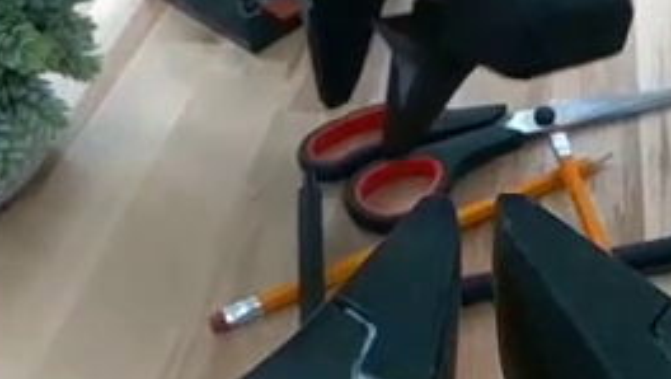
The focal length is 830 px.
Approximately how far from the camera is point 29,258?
0.355 m

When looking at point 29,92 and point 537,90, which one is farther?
point 537,90

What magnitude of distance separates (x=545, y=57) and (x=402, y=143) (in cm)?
11.0

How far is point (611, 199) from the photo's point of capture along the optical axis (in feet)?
1.156

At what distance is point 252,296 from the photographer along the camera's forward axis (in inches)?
13.09

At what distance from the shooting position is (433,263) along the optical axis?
0.273 feet

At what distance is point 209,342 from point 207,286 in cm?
2.6

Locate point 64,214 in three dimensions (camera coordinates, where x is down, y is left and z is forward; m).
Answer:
(0.010, 0.115, 0.369)

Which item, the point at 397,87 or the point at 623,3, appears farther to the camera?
the point at 397,87

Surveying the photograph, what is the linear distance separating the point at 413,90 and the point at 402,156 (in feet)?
0.143

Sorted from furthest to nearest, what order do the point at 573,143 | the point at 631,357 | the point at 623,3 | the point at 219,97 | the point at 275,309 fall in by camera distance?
1. the point at 219,97
2. the point at 573,143
3. the point at 275,309
4. the point at 623,3
5. the point at 631,357

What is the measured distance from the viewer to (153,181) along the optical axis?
1.246ft

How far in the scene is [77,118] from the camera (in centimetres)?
41.3

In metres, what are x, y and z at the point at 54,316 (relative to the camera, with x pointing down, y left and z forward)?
(0.048, 0.107, 0.334)

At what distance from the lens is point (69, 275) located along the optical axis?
0.347m

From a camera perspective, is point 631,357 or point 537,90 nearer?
point 631,357

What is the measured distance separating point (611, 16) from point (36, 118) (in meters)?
0.223

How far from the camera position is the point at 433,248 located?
8.7 centimetres

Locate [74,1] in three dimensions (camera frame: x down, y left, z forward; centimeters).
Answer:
(-7.6, 10.3, 33.3)

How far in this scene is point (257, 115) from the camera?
1.328 feet

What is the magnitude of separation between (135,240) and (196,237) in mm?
25

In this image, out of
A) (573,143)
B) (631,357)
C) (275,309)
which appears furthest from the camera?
(573,143)

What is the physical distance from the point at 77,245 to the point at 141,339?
5.8 centimetres
